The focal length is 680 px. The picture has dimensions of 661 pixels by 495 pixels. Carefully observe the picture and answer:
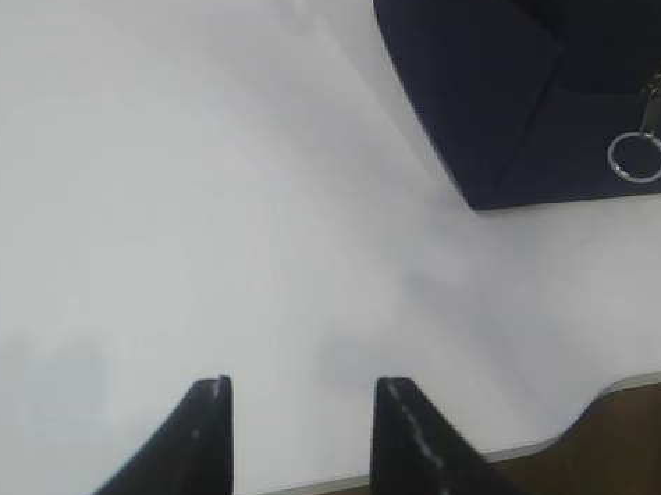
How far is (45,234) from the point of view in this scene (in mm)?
322

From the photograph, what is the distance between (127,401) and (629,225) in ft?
0.83

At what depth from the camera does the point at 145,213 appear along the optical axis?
1.096 feet

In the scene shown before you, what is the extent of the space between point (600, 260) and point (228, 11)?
0.889 ft

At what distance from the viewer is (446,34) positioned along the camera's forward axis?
34.0 centimetres

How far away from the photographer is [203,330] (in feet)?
0.97

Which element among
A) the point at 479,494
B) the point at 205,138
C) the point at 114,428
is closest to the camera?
the point at 479,494

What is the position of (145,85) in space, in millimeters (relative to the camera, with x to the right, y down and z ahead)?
(-107, -94, 391)

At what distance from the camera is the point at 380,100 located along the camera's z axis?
39.6 centimetres

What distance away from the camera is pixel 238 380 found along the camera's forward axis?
0.28m

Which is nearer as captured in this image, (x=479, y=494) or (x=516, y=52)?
(x=479, y=494)

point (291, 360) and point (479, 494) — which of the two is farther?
point (291, 360)

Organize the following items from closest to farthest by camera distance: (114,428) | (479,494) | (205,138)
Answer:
1. (479,494)
2. (114,428)
3. (205,138)

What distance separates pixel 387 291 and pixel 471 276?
0.134ft

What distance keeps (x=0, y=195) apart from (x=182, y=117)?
0.10 metres

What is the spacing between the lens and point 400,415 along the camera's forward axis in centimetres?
10.2

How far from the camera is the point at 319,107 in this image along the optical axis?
15.32 inches

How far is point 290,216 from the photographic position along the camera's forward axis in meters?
0.34

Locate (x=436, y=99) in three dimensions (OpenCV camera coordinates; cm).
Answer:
(5.5, -7.7, 36.0)

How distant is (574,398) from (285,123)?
0.664 feet

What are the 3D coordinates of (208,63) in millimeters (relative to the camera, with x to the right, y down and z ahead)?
(-73, -110, 407)

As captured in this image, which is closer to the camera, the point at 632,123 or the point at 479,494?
the point at 479,494

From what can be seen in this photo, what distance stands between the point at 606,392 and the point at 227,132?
22.5 centimetres
